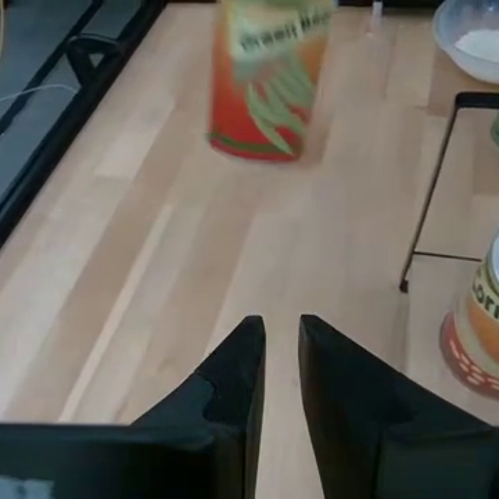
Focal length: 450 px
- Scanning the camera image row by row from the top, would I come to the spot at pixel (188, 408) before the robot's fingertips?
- No.
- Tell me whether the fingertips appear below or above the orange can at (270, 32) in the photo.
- Below.
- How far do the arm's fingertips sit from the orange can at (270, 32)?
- 185mm.
